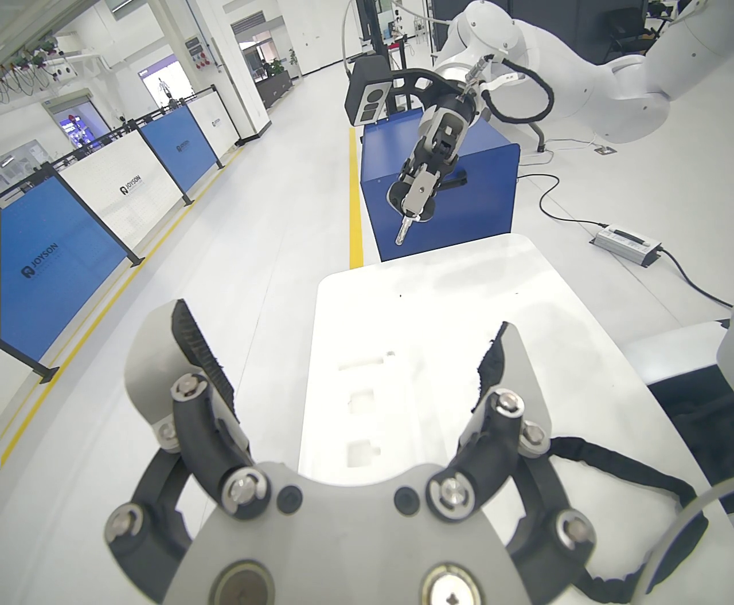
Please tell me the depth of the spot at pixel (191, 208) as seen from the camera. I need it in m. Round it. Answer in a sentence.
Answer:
It's roughly 3.8 m from the lens.
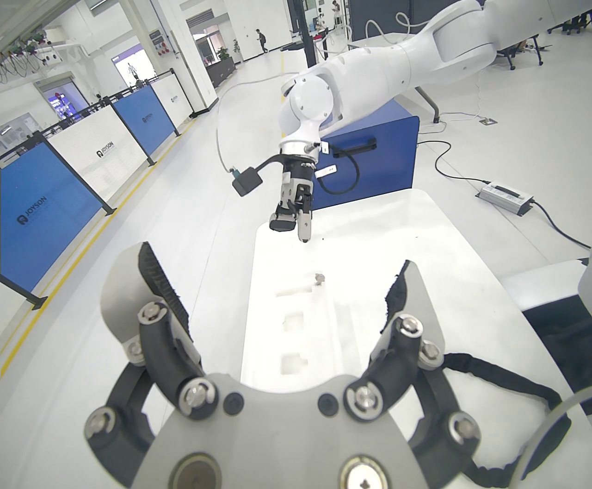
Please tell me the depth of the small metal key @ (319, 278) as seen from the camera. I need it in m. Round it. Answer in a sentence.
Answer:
It's roughly 0.6 m from the lens.
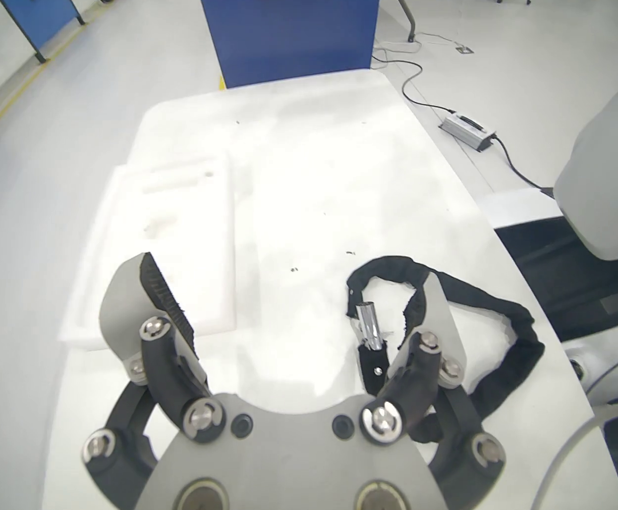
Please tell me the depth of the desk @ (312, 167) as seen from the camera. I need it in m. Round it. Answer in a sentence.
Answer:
It's roughly 0.4 m from the lens.
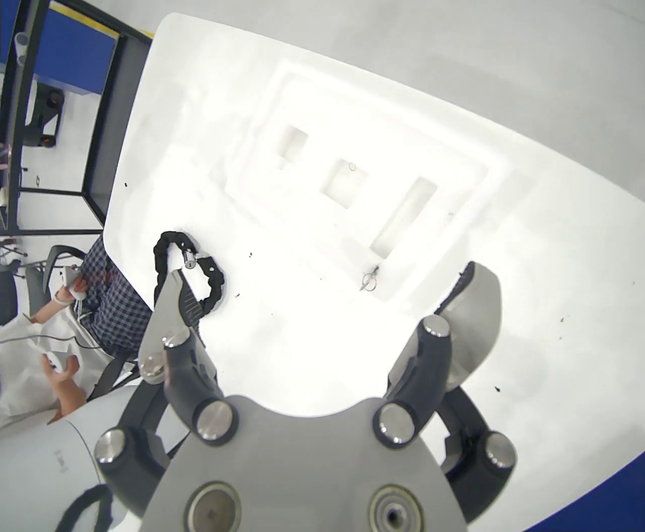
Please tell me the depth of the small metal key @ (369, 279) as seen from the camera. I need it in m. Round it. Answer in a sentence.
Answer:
It's roughly 0.3 m from the lens.
